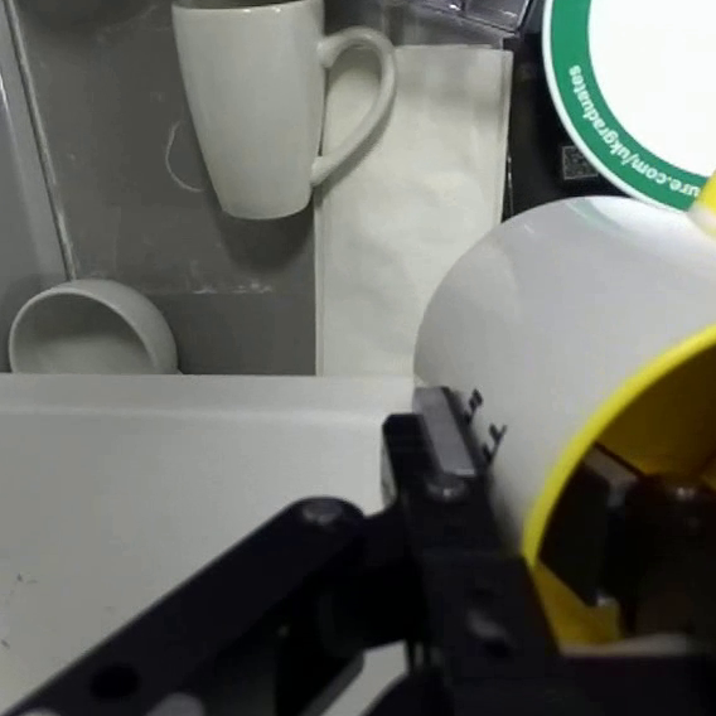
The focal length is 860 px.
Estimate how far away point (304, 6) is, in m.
0.386
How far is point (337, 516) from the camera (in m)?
0.123
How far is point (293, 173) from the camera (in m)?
0.424
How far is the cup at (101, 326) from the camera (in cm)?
50.1
